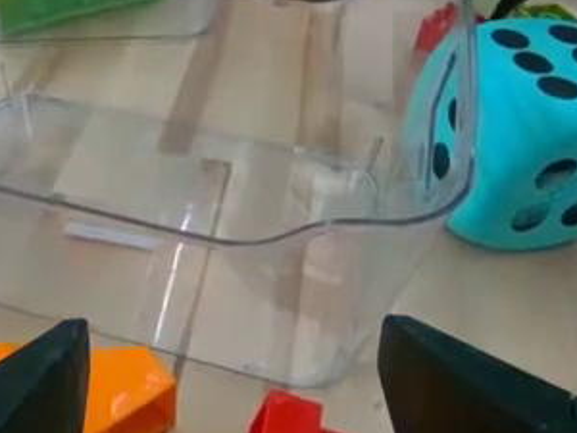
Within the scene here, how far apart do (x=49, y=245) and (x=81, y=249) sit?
0.052ft

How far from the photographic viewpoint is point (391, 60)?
1.418ft

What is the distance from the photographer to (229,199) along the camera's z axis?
32.0 centimetres

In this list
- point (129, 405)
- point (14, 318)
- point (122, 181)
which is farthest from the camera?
point (122, 181)

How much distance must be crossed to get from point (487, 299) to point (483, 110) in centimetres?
8.3

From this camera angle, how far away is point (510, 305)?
295 mm

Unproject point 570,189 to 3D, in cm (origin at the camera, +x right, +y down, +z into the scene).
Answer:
(11.8, -1.1, 29.0)

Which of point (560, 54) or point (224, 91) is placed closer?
point (560, 54)

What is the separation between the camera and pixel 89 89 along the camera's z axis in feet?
1.216

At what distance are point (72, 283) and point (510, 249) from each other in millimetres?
208

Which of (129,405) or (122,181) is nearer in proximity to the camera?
(129,405)

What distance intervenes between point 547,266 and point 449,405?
248 mm

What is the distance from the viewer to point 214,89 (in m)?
0.386

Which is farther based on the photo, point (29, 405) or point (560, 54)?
point (560, 54)

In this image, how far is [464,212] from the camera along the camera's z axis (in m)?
0.303

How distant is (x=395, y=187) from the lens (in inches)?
13.47

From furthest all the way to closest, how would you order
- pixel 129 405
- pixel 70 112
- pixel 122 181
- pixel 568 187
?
pixel 70 112 > pixel 122 181 > pixel 568 187 > pixel 129 405

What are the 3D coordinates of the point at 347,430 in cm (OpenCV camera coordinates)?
(2.1, 8.1, 24.0)

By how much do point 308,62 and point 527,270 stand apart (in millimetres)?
192

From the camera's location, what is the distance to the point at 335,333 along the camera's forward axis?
0.885 feet

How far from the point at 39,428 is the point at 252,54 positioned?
1.209 feet

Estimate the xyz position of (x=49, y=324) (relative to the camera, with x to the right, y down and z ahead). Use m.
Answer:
(-0.102, 0.046, 0.252)

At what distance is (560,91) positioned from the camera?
0.897 ft
